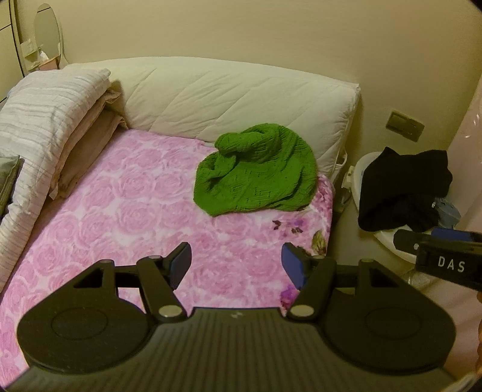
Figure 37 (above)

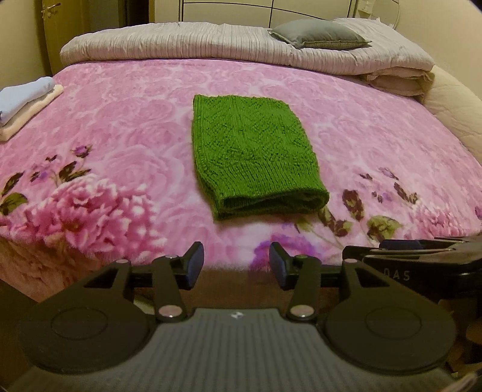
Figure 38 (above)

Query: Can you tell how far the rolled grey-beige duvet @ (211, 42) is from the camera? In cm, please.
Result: Maybe 76 cm.
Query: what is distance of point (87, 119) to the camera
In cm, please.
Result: 45 cm or so.
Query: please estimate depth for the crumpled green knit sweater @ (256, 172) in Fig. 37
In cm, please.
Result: Depth: 62 cm.
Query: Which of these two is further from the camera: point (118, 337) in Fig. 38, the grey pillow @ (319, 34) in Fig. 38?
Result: The grey pillow @ (319, 34) in Fig. 38.
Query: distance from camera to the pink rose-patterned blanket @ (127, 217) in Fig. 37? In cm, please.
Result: It's 58 cm away.
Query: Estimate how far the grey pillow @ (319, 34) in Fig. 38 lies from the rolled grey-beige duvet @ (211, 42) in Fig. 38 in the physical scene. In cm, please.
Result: I'd say 50 cm.
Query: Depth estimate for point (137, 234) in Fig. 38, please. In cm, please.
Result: Depth: 26 cm.
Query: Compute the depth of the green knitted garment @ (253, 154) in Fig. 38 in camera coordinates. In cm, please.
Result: I'd estimate 30 cm.
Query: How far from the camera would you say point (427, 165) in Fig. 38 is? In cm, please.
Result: Point (427, 165) in Fig. 38 sits about 46 cm away.
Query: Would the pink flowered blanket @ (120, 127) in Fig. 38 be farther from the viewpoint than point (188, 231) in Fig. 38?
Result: Yes
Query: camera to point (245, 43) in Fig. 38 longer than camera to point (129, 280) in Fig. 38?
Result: Yes
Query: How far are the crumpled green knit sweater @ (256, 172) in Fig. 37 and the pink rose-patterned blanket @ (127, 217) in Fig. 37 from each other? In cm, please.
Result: Close to 39 cm.
